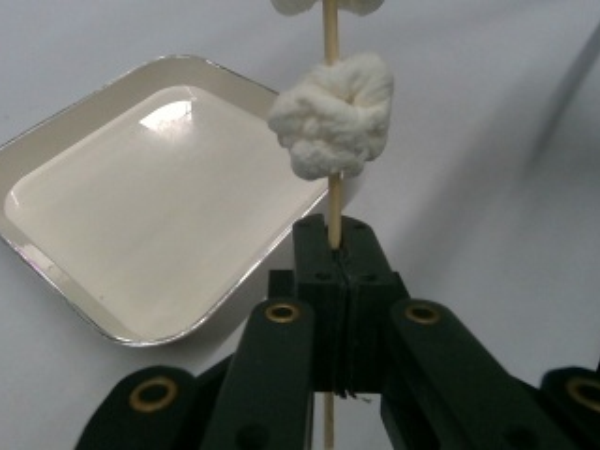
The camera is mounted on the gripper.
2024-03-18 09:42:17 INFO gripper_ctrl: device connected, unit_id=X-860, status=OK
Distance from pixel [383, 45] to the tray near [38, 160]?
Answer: about 23.7 centimetres
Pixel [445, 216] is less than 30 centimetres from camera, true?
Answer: yes
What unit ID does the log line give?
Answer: The unit ID in the log line is X-860.
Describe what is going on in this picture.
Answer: A dark gripper with brass-coloured rings at its joints holds a thin stick with white, fluffy lumps on it. To the left, an empty cream tray with a shiny rim rests on a plain, pale surface.
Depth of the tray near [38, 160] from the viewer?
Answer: about 21.1 centimetres
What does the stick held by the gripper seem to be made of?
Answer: Wood, possibly bamboo
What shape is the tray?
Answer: Rectangular with rounded corners
